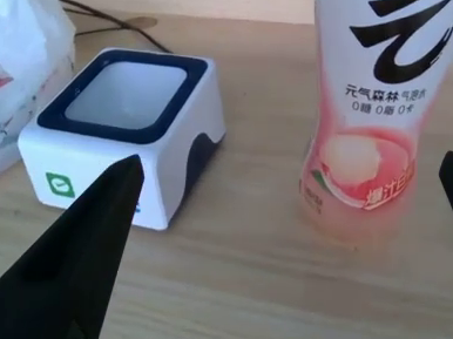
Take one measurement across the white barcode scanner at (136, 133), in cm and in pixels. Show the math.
Real size ≈ 10.9 cm
Endpoints: (41, 112), (212, 151)
Size in the image = √((212 − 41)² + (151 − 112)²) = 175 px
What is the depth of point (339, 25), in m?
0.150
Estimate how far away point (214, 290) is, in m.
0.212
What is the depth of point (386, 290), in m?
0.215
